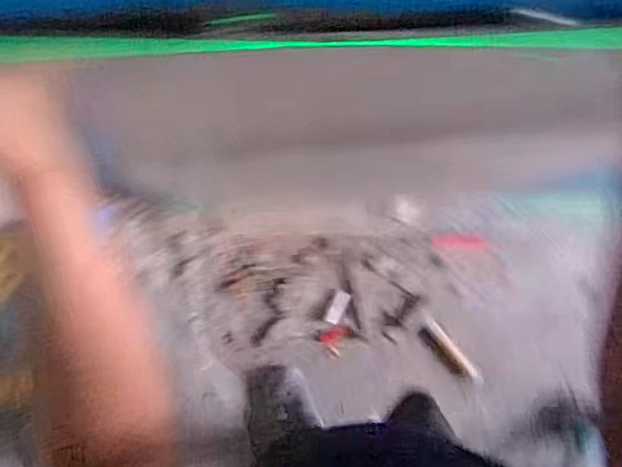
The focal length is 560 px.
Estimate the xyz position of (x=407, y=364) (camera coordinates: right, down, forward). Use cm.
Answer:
(22.4, 30.5, 135.7)

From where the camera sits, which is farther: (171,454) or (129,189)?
(129,189)

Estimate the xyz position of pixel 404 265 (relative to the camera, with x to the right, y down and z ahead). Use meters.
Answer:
(0.219, 0.074, 1.355)

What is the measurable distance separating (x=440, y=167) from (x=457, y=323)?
0.368m

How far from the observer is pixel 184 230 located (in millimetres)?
1291

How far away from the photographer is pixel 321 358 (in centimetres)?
134.2

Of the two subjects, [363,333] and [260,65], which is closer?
[260,65]

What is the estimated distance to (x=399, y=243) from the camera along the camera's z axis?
1.347m

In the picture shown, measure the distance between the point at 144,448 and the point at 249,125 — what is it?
984 millimetres

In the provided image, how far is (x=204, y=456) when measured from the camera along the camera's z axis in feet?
4.179

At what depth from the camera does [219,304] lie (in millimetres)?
1329

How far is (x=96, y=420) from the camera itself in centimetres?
34.9

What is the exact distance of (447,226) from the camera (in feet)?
4.361

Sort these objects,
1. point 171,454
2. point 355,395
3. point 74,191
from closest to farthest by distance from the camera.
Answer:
point 74,191
point 171,454
point 355,395

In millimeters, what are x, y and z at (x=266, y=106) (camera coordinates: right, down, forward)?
(-103, -289, 1265)

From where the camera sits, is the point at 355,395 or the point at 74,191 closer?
the point at 74,191

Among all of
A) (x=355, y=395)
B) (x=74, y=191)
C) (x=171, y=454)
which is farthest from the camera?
(x=355, y=395)

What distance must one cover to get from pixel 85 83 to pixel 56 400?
93.1 centimetres

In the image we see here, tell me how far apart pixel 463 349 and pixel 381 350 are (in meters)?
0.188

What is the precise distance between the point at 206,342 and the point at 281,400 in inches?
8.65

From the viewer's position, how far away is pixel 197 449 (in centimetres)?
127.5

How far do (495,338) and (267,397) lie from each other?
543mm

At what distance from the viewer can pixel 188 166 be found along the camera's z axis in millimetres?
1266
